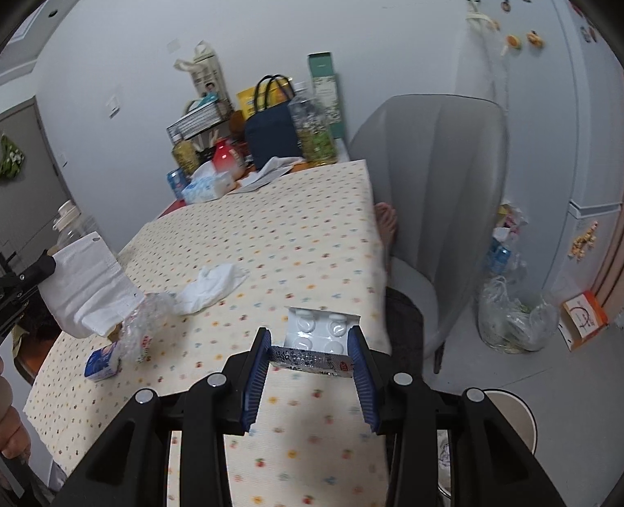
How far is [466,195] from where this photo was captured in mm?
407

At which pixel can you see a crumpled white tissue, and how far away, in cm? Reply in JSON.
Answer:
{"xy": [211, 286], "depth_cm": 29.8}

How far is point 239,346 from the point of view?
23.3cm

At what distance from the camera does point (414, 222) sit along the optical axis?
0.625 metres

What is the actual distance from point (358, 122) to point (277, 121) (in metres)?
0.436

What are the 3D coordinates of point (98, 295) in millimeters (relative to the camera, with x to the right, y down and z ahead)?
(-169, 30, 143)

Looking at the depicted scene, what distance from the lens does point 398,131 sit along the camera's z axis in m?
0.575

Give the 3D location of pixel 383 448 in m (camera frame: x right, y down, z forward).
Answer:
(0.053, 0.141, 0.137)

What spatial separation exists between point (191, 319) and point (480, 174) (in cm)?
50.3

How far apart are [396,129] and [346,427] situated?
2.146 feet

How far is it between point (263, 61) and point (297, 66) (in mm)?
141

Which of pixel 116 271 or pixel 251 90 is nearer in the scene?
pixel 116 271

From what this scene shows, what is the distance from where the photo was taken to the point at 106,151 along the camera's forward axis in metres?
1.009

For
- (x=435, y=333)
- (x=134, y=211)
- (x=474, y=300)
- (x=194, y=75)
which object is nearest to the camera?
(x=435, y=333)

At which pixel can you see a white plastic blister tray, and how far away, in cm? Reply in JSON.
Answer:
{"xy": [317, 333], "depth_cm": 13.9}

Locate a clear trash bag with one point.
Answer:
[511,315]

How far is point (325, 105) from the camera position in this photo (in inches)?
32.49

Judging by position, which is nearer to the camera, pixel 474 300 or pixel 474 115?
pixel 474 115

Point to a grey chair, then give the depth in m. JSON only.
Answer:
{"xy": [434, 184], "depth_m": 0.524}

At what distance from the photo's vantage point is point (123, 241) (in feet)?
4.567

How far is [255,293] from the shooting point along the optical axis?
292 millimetres
